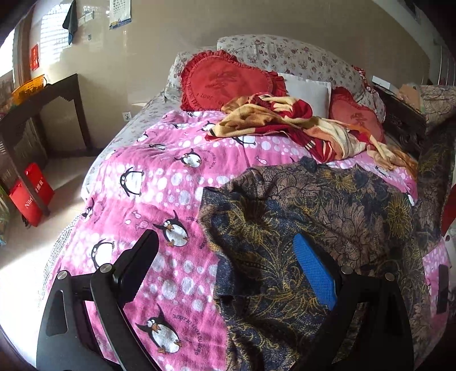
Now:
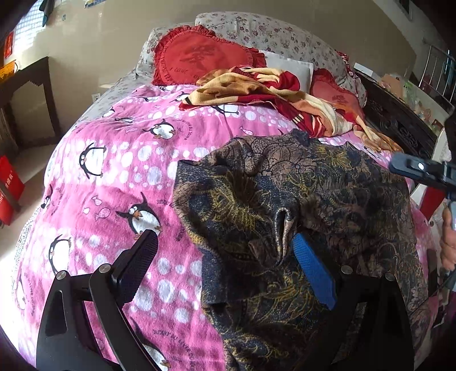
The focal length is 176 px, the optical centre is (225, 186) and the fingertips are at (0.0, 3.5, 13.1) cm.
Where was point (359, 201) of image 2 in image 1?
[361, 221]
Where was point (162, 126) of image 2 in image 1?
[190, 156]
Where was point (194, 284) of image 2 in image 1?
[210, 282]
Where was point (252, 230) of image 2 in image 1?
[260, 244]
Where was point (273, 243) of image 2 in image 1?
[277, 254]
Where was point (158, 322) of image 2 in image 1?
[178, 309]
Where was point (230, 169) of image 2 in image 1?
[244, 195]
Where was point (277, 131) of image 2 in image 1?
[289, 159]
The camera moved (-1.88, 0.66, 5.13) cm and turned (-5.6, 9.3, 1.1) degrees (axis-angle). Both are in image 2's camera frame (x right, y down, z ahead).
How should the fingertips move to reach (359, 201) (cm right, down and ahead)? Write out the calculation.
Same point in image 1: (361, 221)
Lens distortion: noticeable, but triangulation still works here
With the camera's turn undone = (361, 221) rotated by (5.6, -9.3, -1.1) degrees = (319, 199)
Shift in x = 319 - 359 = -40 px
Pixels from centre = 319 - 225 = 94 px
Depth = (focal length · move right - pixels from centre · move ahead) / shift = (176 · (-1.88) - 94 · 5.13) / (-40) = (-330.88 - 482.22) / (-40) = -813.1 / (-40) = 20.3 cm
Right of the camera ≈ 19.6 cm
Down from the camera ≈ 2.2 cm
Offset = (right, down, depth) - fingertips = (19.6, 2.2, 20.3) - (0.0, 3.5, 13.1) = (19.6, -1.3, 7.2) cm
Between the fingers? no
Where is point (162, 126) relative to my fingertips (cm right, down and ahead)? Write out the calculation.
Same point in image 1: (190, 156)
Lens distortion: too large to triangulate
Depth ≈ 23.6 cm
Right of the camera ≈ -9.4 cm
Down from the camera ≈ -8.8 cm
Offset = (right, down, depth) - fingertips = (-9.4, -8.8, 23.6) - (0.0, 3.5, 13.1) = (-9.4, -12.3, 10.5) cm
Between the fingers? no
